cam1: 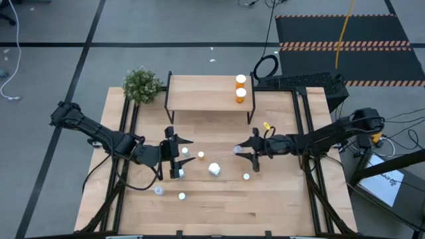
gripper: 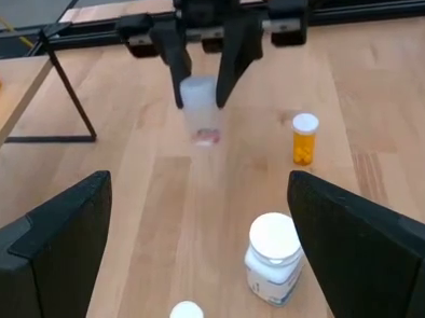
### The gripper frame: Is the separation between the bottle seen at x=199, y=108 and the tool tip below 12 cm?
no

